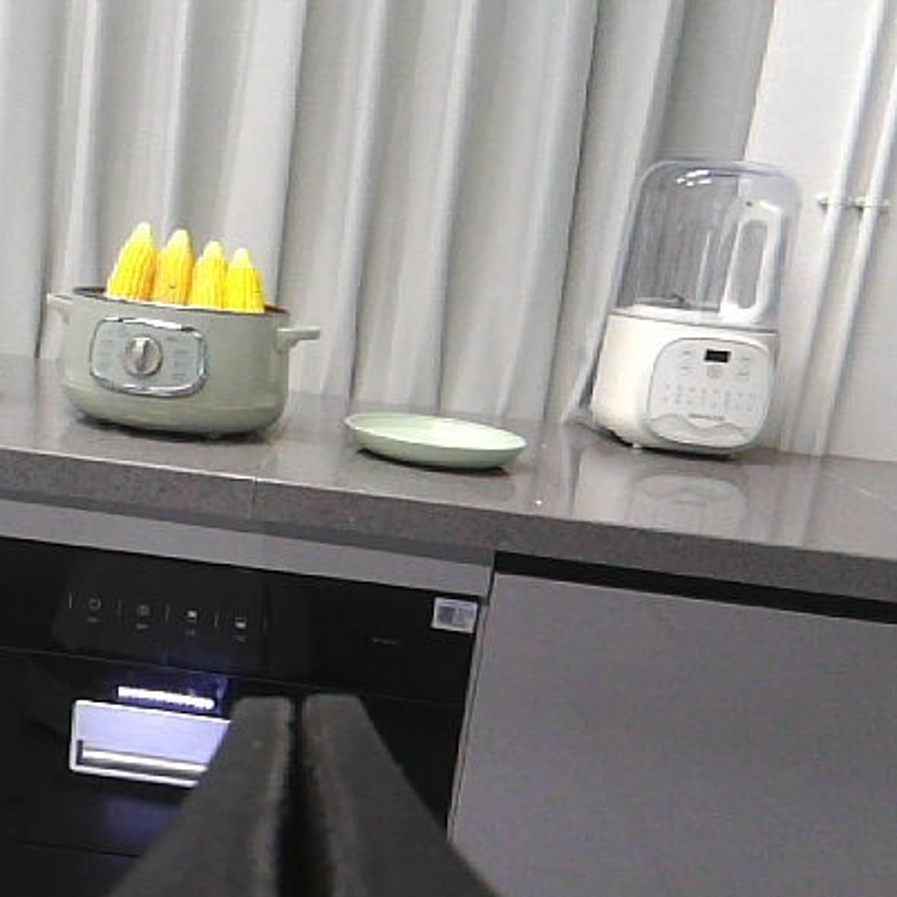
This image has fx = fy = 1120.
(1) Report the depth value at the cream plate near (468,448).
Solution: About 1128 millimeters.
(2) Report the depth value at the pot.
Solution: About 1101 millimeters.
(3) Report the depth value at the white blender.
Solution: About 1375 millimeters.
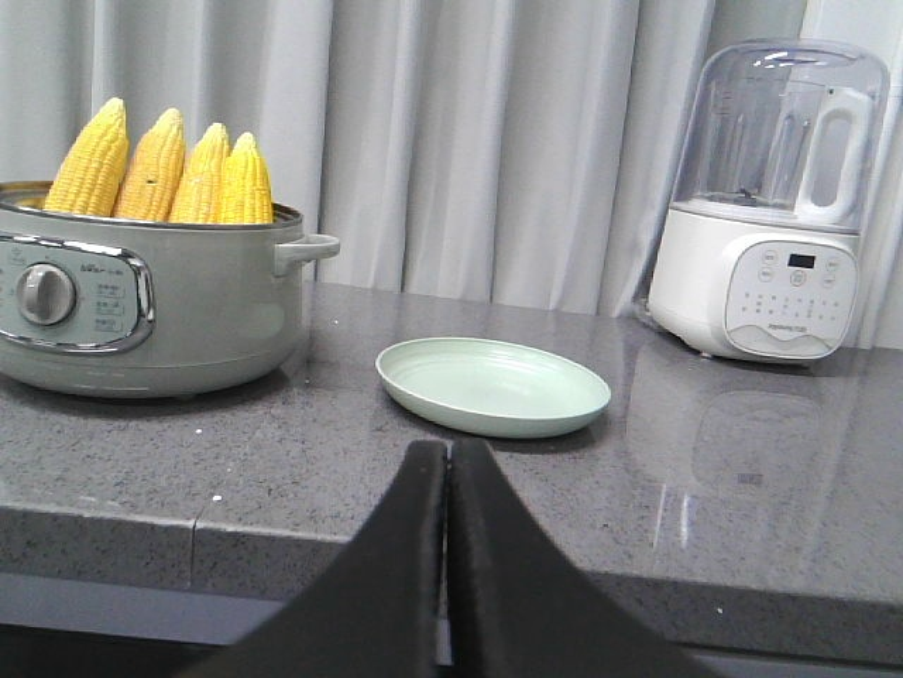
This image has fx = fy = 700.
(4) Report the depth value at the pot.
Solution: About 460 millimeters.
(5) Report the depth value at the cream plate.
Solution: About 620 millimeters.
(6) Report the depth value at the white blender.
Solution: About 778 millimeters.
